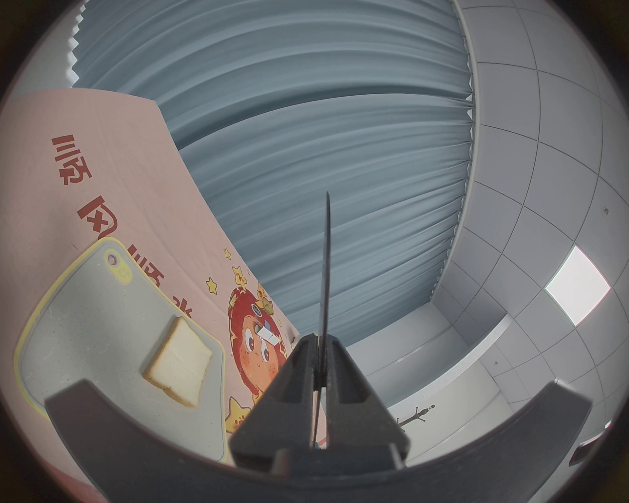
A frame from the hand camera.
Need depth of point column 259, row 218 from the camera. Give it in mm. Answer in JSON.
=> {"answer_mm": 1030}
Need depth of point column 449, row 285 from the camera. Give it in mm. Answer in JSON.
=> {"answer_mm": 2259}
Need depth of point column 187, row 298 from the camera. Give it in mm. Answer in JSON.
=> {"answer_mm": 228}
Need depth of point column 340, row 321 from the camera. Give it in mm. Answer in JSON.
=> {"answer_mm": 2060}
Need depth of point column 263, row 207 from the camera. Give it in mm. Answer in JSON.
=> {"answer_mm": 1001}
